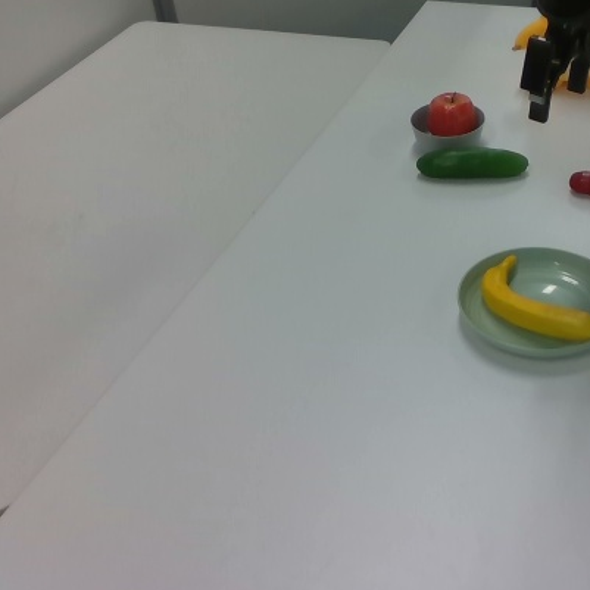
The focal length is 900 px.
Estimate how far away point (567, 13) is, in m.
0.95
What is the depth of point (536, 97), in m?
1.00
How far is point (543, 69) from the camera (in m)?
0.96
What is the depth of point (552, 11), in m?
0.96
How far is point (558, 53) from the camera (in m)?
0.98
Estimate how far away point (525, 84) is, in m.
0.98
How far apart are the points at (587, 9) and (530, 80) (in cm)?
9.4
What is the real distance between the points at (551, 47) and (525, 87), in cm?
5.3
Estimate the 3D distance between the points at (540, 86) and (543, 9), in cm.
8.3
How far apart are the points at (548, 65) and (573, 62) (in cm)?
11.9
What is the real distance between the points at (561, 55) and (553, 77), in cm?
2.5
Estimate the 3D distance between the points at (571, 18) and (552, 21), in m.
0.02
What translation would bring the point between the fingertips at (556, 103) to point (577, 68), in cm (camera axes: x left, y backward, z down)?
-2.7, -1.1, -4.4
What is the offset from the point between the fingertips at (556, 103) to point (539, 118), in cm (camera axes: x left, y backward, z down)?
2.8, 4.2, 2.3
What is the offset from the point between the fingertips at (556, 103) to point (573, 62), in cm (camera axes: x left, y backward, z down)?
-2.1, -1.1, -5.1
